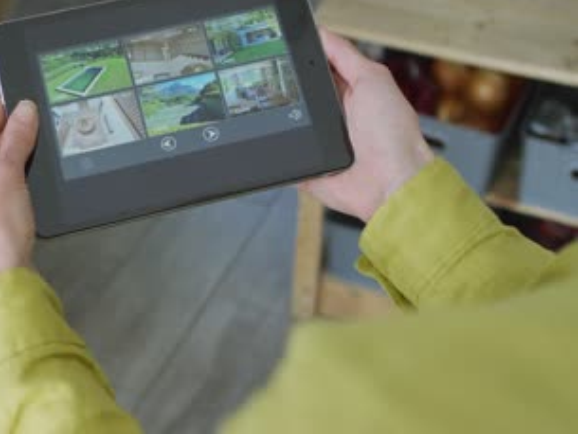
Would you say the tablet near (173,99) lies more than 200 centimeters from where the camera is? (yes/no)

no

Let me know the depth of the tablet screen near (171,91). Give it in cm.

89.2

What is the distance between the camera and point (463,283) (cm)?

78.0

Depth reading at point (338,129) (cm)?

88.3

